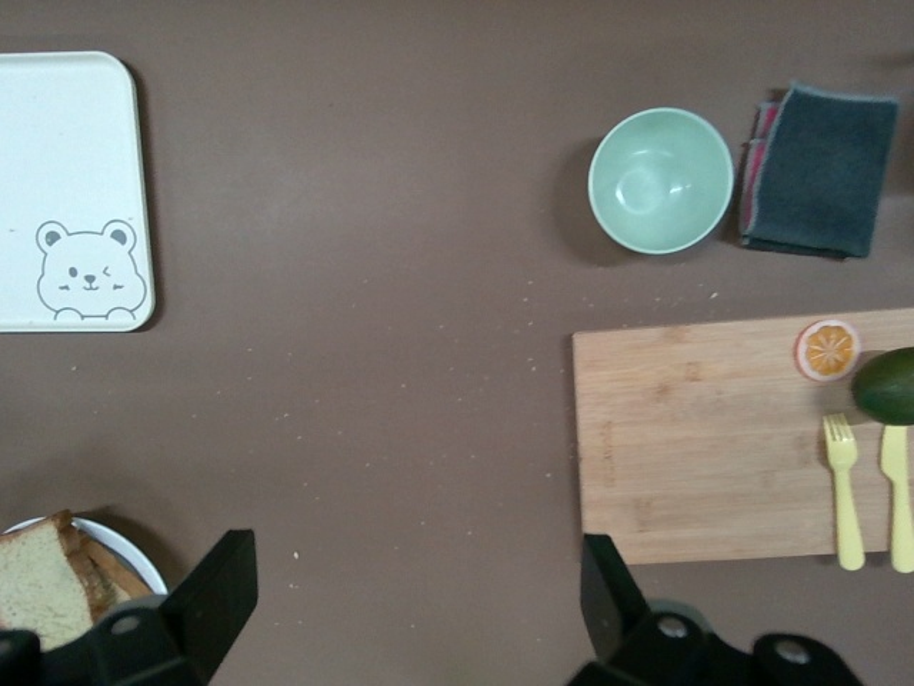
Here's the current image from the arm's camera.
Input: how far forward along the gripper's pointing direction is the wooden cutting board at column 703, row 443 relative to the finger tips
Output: Still 361 mm.
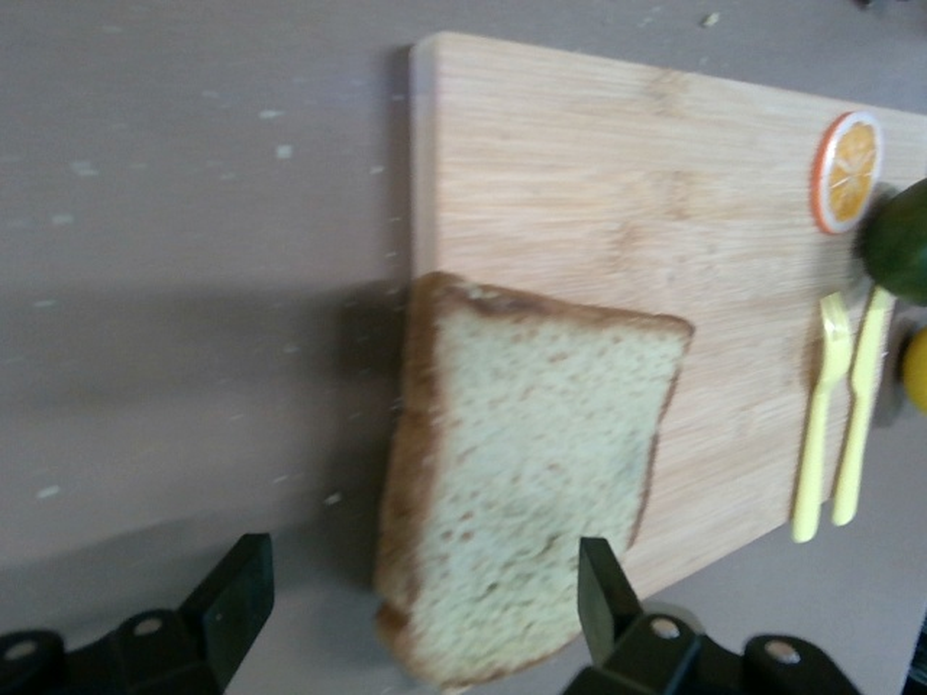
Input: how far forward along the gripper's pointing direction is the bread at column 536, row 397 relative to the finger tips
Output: Still 26 mm.
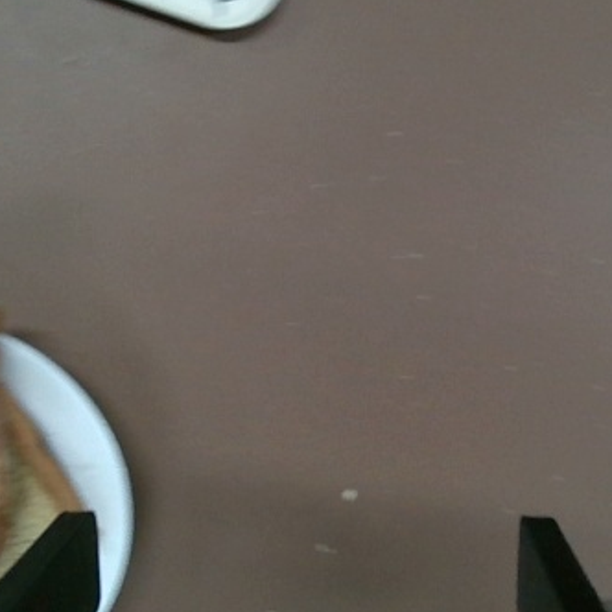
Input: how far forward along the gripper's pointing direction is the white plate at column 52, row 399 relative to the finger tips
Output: Still 217 mm.
